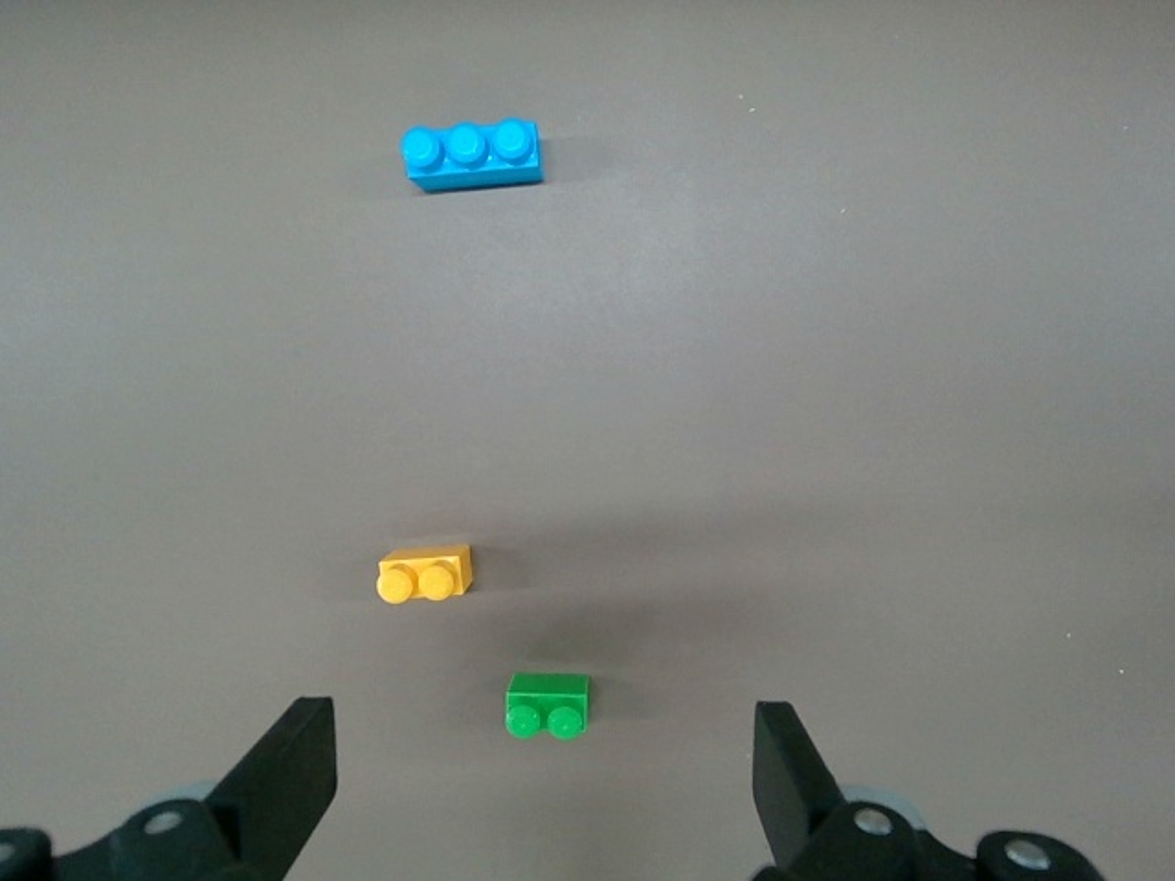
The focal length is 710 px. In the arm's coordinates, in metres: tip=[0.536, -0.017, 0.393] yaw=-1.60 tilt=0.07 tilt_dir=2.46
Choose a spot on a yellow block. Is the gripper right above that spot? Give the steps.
Yellow block: pixel (414, 573)
Spot straight below the gripper: (602, 453)
Offset right in the image ≈ -0.141 m
Offset up in the image ≈ -0.082 m
Image right, in the arm's axes = (cos(yaw), sin(yaw)) = (cos(-1.60), sin(-1.60)) = (-0.029, -1.000)
Image up, in the arm's axes = (-sin(yaw), cos(yaw)) = (1.000, -0.029)
Move = offset right × image right + offset up × image up = -0.141 × (-0.029, -1.000) + (-0.082) × (1.000, -0.029) = (-0.078, 0.143) m
New position = tip + move = (0.536, -0.017) + (-0.078, 0.143) = (0.458, 0.126) m
Distance to move = √((-0.078)² + 0.143²) = 0.163 m
Lined up (within 0.02 m)? 0.163 ≥ 0.02, so no
